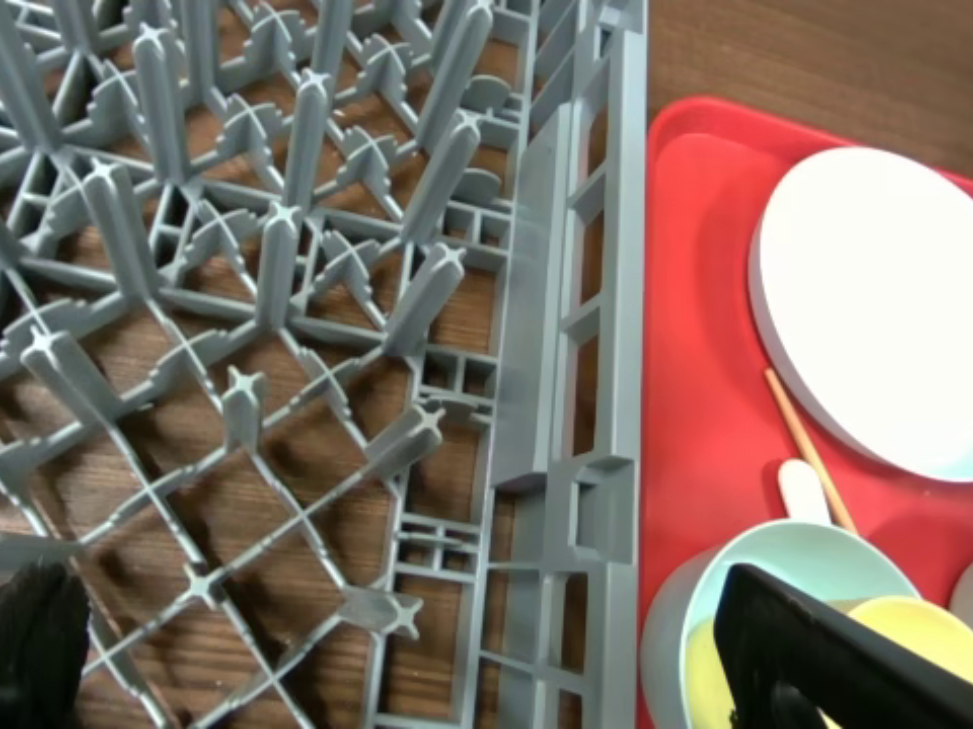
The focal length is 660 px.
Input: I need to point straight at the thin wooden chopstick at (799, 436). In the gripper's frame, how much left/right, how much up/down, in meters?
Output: 0.192m right, 0.097m down
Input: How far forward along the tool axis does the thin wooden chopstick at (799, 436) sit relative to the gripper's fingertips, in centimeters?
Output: 19.8cm
